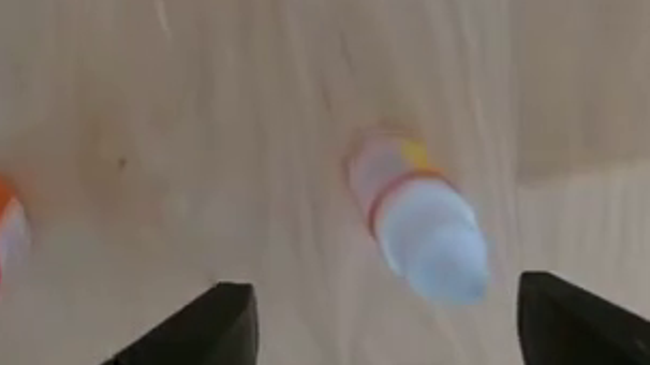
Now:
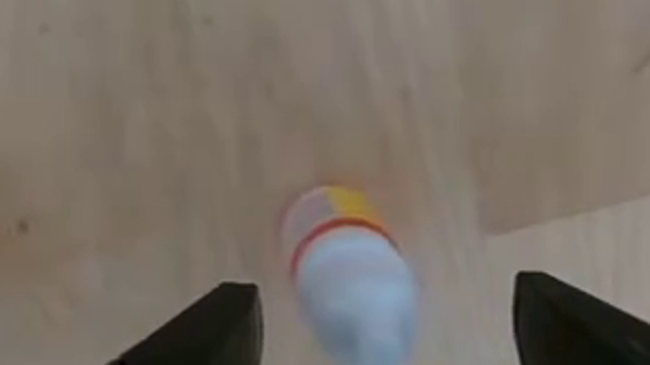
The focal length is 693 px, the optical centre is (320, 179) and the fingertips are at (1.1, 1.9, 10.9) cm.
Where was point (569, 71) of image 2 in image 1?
[605, 43]
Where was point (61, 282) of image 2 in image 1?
[154, 212]
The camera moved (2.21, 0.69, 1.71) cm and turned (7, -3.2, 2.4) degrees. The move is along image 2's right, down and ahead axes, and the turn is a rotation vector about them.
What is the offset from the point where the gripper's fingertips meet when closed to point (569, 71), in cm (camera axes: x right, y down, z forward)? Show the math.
Same point in image 1: (605, 43)
Lens distortion: small
With the camera's turn undone = (605, 43) rotated by (-7, 3.2, -2.4) degrees = (642, 114)
Shift in x = 642 - 569 = 73 px
Pixels from centre = 642 - 320 = 322 px
Depth = (focal length * move right - pixels from centre * move ahead) / shift = (693 * 2.21 - 322 * 1.71) / 73 = (1531.53 - 550.62) / 73 = 980.91 / 73 = 13.4 cm
Right of the camera = (x - centre x) * depth / focal length = (569 - 320) * 13.4 / 693 = 4.8 cm
Down from the camera = (y - centre y) * depth / focal length = (71 - 179) * 13.4 / 693 = -2.1 cm
From the fingertips = (right, down, depth) - fingertips = (4.8, -2.1, 13.4) - (1.1, 1.9, 10.9) = (3.7, -4.0, 2.5) cm
Would closing now pinch that exact spot? no
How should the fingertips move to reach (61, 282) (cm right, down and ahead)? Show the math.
Same point in image 1: (154, 212)
Lens distortion: small
With the camera's turn undone = (154, 212) rotated by (-7, 3.2, -2.4) degrees = (196, 303)
Shift in x = 196 - 61 = 135 px
Pixels from centre = 196 - 320 = -124 px
Depth = (focal length * move right - pixels from centre * move ahead) / shift = (693 * 2.21 - (-124) * 1.71) / 135 = (1531.53 - (-212.04)) / 135 = 1743.57 / 135 = 12.9 cm
Right of the camera = (x - centre x) * depth / focal length = (61 - 320) * 12.9 / 693 = -4.8 cm
Down from the camera = (y - centre y) * depth / focal length = (282 - 179) * 12.9 / 693 = 1.9 cm
From the fingertips = (right, down, depth) - fingertips = (-4.8, 1.9, 12.9) - (1.1, 1.9, 10.9) = (-5.9, 0.0, 2.0) cm
Would closing now pinch that exact spot? no
